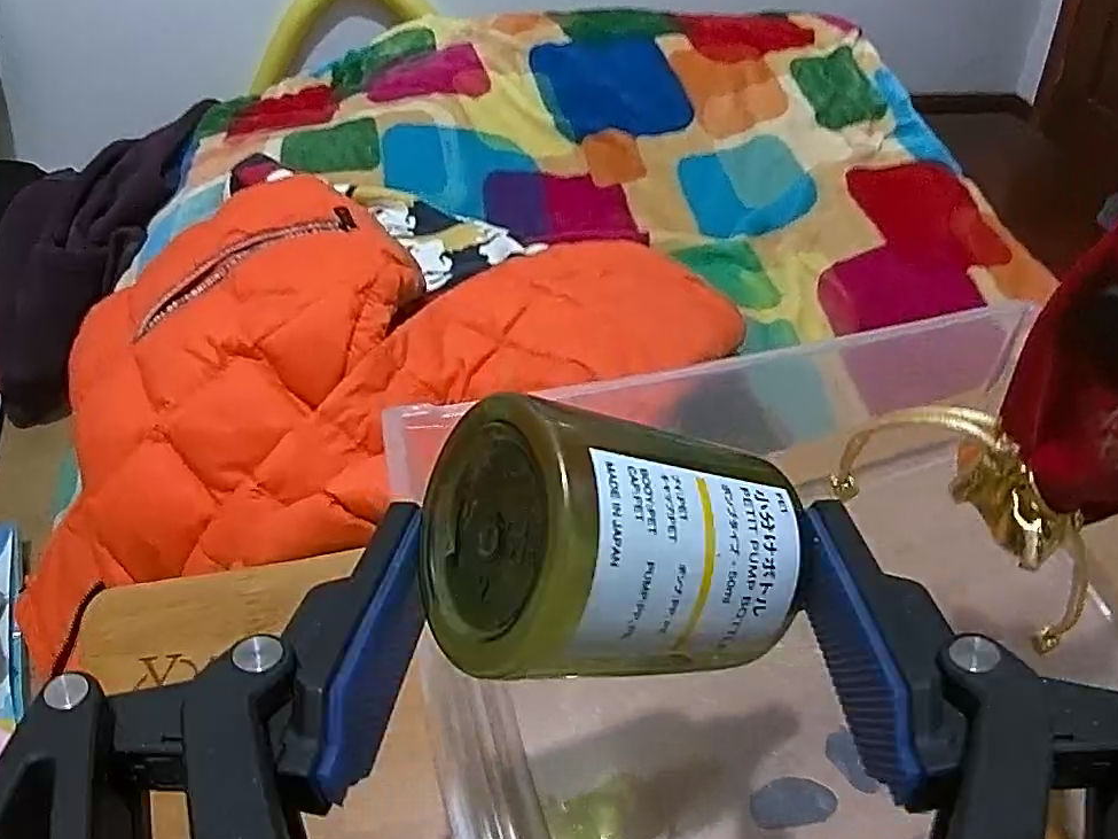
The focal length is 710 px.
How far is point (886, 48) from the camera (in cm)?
191.3
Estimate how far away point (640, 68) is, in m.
0.74
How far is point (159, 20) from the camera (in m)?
1.19
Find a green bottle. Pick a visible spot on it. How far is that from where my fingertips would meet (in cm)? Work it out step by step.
Where the fingertips would meet: at (619, 518), depth ≈ 13.1 cm
Green bottle: at (584, 544), depth ≈ 8.1 cm
Ahead = object depth − fingertip depth = 8.1 − 13.1 = -5.0 cm
Right of the fingertips ≈ -0.4 cm
Down from the fingertips ≈ -1.0 cm
Distance = √(ahead² + right² + down²) = √((-5.0)² + (-0.4)² + (-1.0)²) = 5.1 cm
